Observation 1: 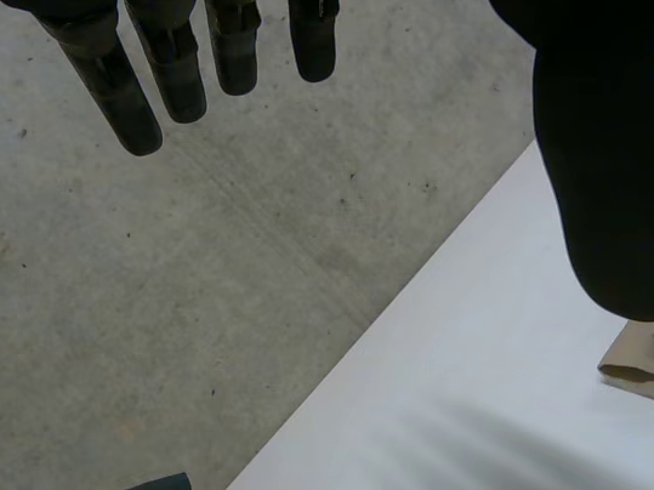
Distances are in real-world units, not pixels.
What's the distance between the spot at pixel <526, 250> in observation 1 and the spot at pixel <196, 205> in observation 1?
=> 40.4 centimeters
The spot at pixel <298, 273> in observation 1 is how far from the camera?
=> 65.4 centimeters
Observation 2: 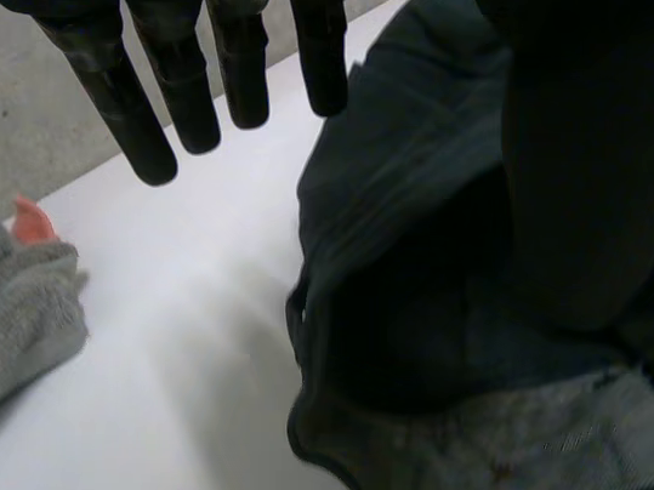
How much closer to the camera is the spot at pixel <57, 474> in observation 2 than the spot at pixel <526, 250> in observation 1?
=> 27.9 centimeters
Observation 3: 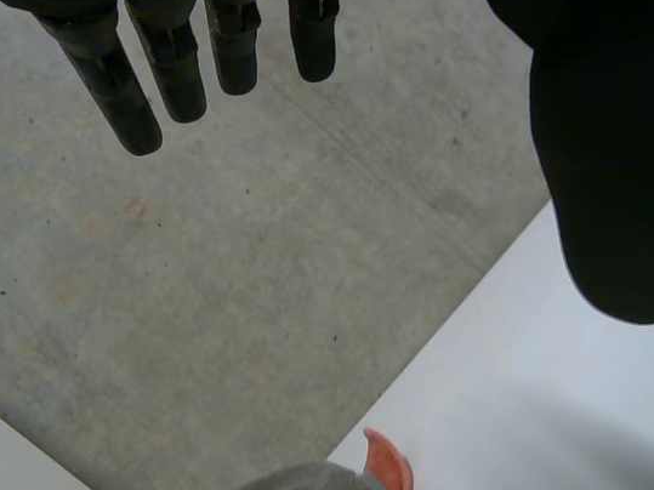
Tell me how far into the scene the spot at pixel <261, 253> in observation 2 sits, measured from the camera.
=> 28.7 centimeters
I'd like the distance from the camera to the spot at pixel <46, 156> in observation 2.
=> 58.1 centimeters
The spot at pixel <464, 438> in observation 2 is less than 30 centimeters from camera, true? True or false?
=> true
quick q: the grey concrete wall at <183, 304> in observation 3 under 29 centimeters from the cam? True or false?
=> false
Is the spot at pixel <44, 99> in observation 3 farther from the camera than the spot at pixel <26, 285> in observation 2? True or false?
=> true
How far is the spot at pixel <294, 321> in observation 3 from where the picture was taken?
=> 63.7 centimeters
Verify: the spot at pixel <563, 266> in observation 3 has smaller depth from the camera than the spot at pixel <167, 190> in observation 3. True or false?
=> true
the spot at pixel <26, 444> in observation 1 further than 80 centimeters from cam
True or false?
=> false
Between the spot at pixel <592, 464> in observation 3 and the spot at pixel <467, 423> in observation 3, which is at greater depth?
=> the spot at pixel <467, 423> in observation 3
